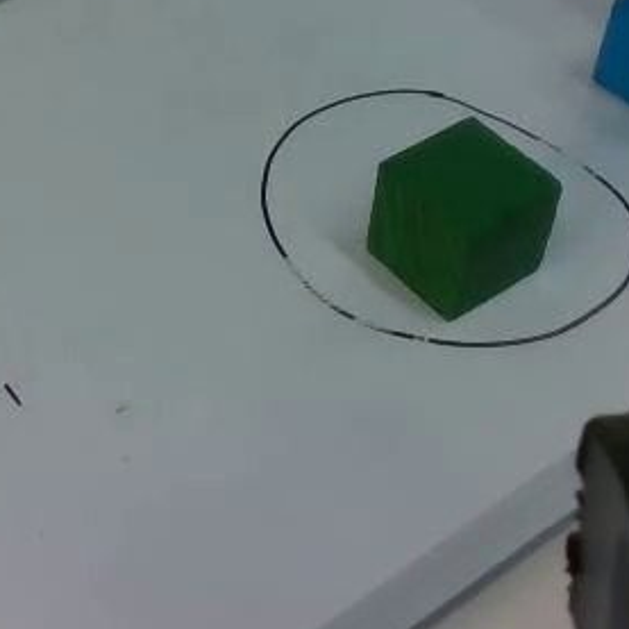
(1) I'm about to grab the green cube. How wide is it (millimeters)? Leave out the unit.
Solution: 71
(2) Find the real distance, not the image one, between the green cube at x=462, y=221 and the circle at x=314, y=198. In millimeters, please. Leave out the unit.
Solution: 93
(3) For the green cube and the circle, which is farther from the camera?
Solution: circle
